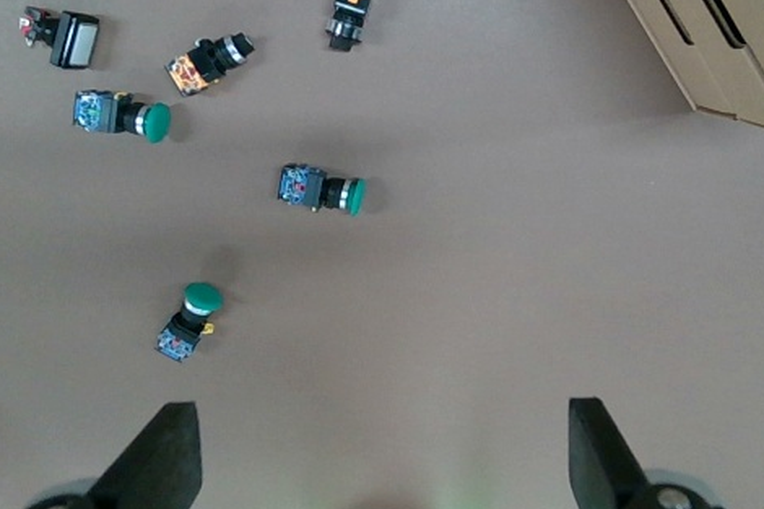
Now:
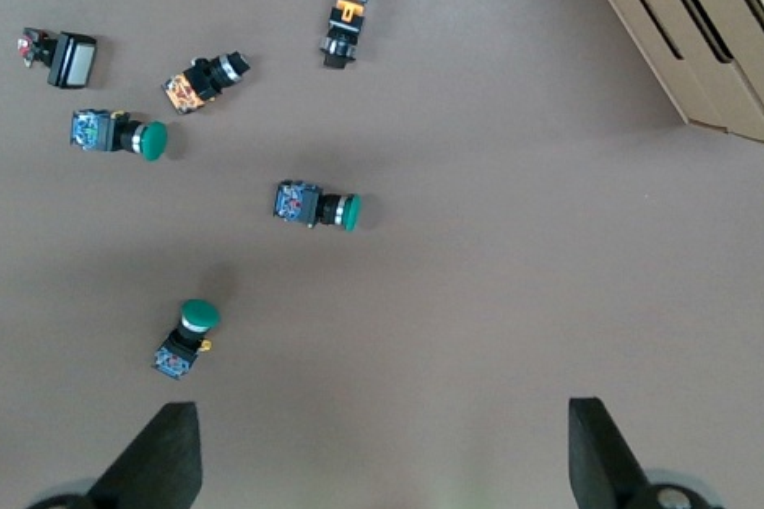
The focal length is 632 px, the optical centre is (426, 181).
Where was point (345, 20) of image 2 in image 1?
[351, 1]
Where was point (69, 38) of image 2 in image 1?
[71, 17]
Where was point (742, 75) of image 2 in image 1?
[754, 61]
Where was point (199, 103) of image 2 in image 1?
[203, 84]
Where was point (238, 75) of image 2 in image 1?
[242, 57]
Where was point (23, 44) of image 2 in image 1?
[25, 23]
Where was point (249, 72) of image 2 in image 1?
[254, 53]
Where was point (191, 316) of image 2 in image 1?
[193, 299]
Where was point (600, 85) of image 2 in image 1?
[608, 70]
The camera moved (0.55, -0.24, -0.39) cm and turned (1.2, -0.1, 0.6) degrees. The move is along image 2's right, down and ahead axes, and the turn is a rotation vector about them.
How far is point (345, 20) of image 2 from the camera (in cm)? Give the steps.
In image 1: (351, 1)
Lens distortion: small
Corrected for the turn = (351, 1) rotated by (-1.2, 0.1, -0.6) degrees = (351, 16)
Disparity in x = 351 - 345 = 6 px, too small to triangulate
Estimated depth ~ 56.0 cm
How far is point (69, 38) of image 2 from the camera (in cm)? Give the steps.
In image 1: (71, 17)
Lens distortion: small
Corrected for the turn = (71, 17) rotated by (-1.2, 0.1, -0.6) degrees = (73, 35)
Disparity in x = 73 - 69 = 4 px, too small to triangulate
Estimated depth ~ 56.2 cm
